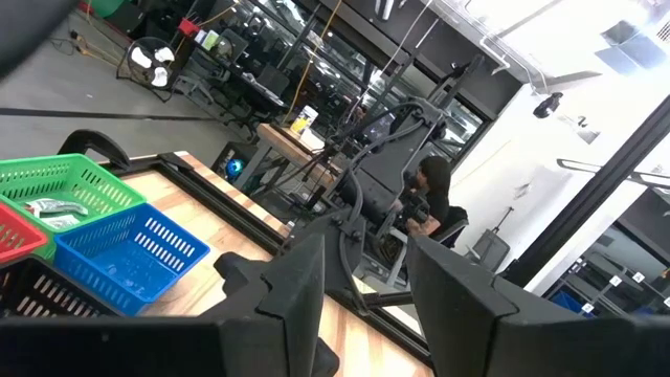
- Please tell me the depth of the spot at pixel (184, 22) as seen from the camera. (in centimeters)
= 363.8
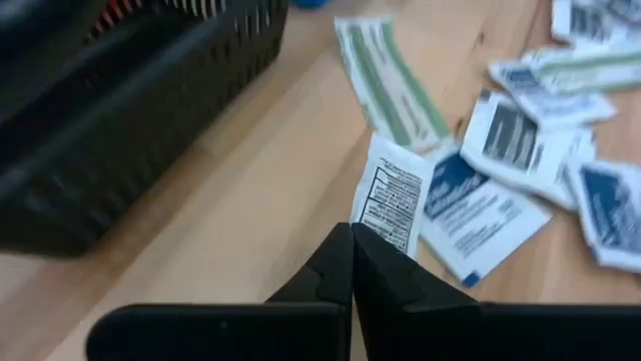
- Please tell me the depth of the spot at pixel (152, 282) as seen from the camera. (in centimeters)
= 11.1
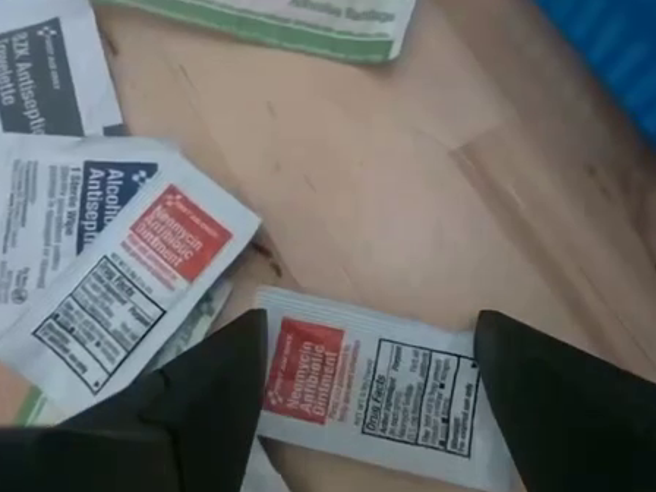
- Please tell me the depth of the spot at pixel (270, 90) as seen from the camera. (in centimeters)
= 11.0
